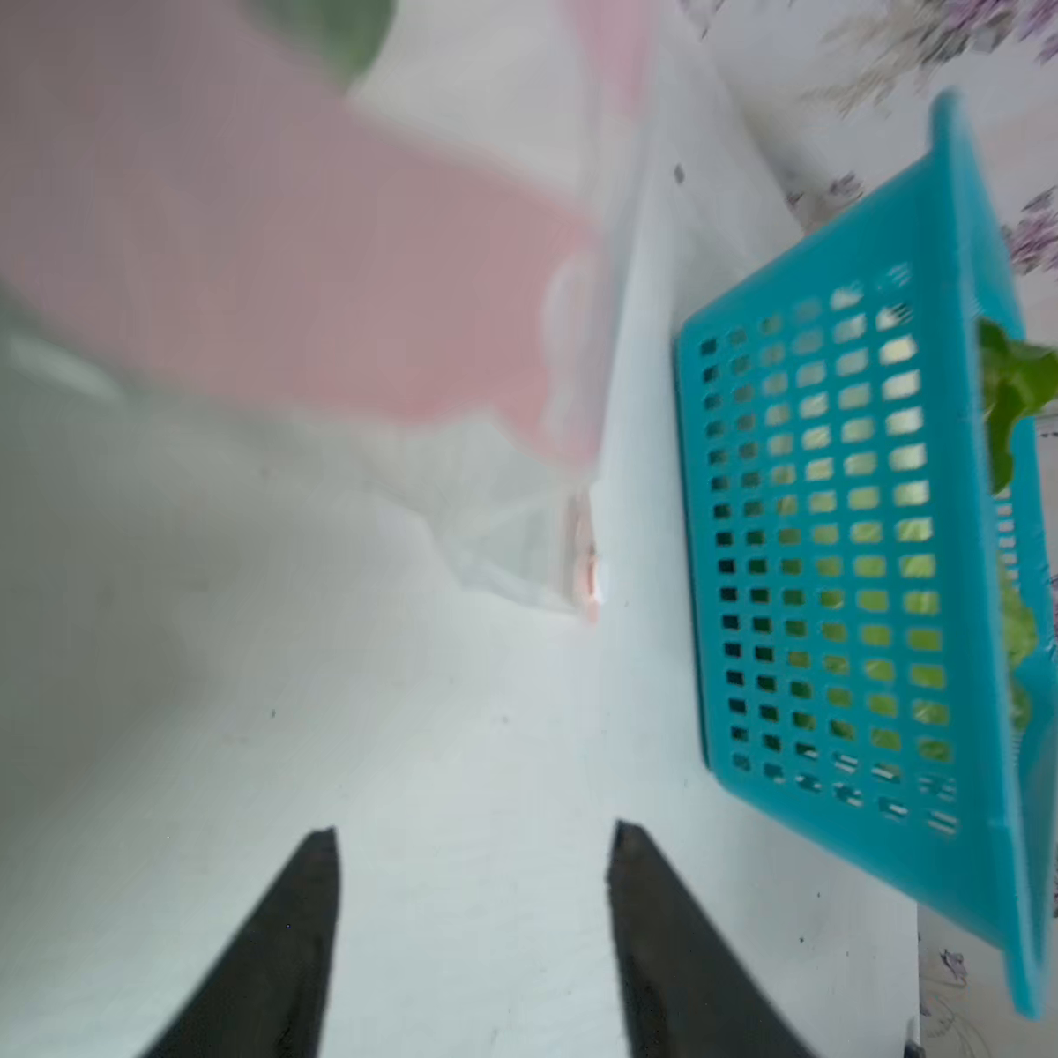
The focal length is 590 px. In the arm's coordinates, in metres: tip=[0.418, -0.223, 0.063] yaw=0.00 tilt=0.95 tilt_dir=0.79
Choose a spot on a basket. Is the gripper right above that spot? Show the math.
Basket: pixel (852, 526)
Where the gripper would land: (315, 790)
Gap right in the image ≈ 0.157 m
Gap up in the image ≈ 0.063 m
Image right, in the arm's axes = (cos(yaw), sin(yaw)) = (cos(0.00), sin(0.00)) = (1.000, 0.000)
Image up, in the arm's axes = (-sin(yaw), cos(yaw)) = (0.000, 1.000)
Move = gap right × image right + gap up × image up = 0.157 × (1.000, 0.000) + 0.063 × (0.000, 1.000) = (0.157, 0.063) m
Goal = tip + move = (0.418, -0.223) + (0.157, 0.063) = (0.575, -0.160) m
Length of the move = √(0.157² + 0.063²) = 0.169 m
Lined up (within 0.02 m)? 0.169 ≥ 0.02, so no
